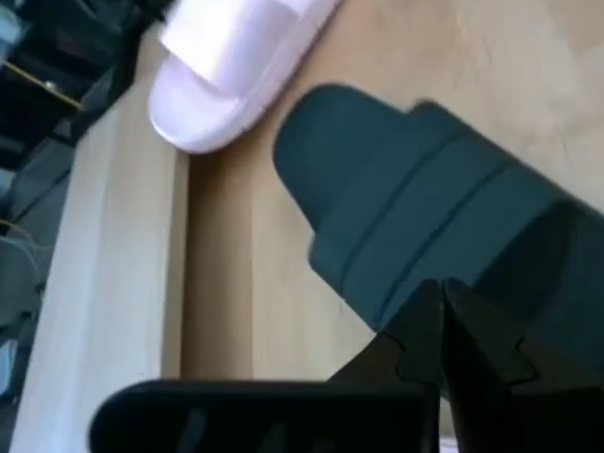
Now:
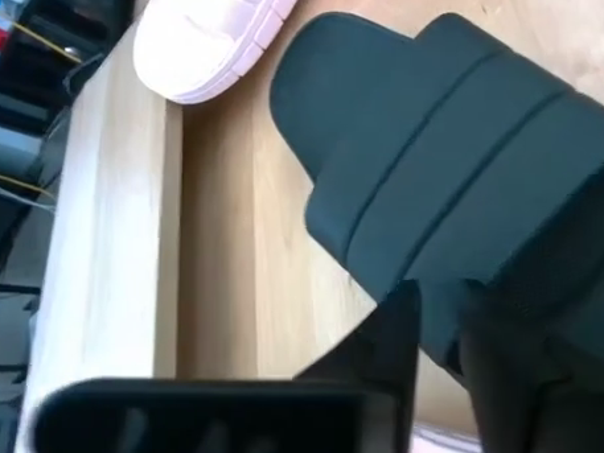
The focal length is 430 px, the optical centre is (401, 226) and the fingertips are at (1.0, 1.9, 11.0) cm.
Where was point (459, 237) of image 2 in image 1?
[433, 269]
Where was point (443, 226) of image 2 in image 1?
[421, 261]
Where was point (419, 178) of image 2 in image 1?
[403, 225]
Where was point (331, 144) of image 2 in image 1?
[327, 196]
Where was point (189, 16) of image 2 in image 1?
[203, 78]
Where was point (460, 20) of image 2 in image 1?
[436, 107]
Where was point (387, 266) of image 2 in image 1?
[377, 293]
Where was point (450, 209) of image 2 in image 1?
[426, 248]
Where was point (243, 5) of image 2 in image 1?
[250, 70]
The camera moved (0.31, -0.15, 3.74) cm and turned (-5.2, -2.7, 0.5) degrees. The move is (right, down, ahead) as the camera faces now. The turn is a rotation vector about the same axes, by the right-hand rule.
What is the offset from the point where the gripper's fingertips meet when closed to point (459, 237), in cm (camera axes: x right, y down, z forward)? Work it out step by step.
Same point in image 1: (433, 269)
Lens distortion: small
Without the rotation = (433, 269) rotated by (5.2, 2.7, -0.5) degrees = (453, 230)
Disparity in y = 230 - 237 = -7 px, too small to triangulate
Depth by eye ≈ 11.1 cm
Right of the camera = (x - centre x) · depth / focal length = (459 - 401) · 11.1 / 430 = 1.5 cm
Down from the camera = (y - centre y) · depth / focal length = (237 - 226) · 11.1 / 430 = 0.3 cm
From the fingertips = (right, down, depth) - fingertips = (1.5, 0.3, 11.1) - (1.0, 1.9, 11.0) = (0.5, -1.6, 0.1) cm
Is that point where the fingertips would close? maybe
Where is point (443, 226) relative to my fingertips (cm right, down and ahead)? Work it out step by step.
Same point in image 1: (421, 261)
Lens distortion: small
Without the rotation = (421, 261) rotated by (5.2, 2.7, -0.5) degrees = (441, 222)
Disparity in y = 222 - 226 = -4 px, too small to triangulate
Depth by eye ≈ 11.4 cm
Right of the camera = (x - centre x) · depth / focal length = (443 - 401) · 11.4 / 430 = 1.1 cm
Down from the camera = (y - centre y) · depth / focal length = (226 - 226) · 11.4 / 430 = 0.0 cm
From the fingertips = (right, down, depth) - fingertips = (1.1, 0.0, 11.4) - (1.0, 1.9, 11.0) = (0.1, -1.9, 0.4) cm
Is that point where the fingertips would close? maybe
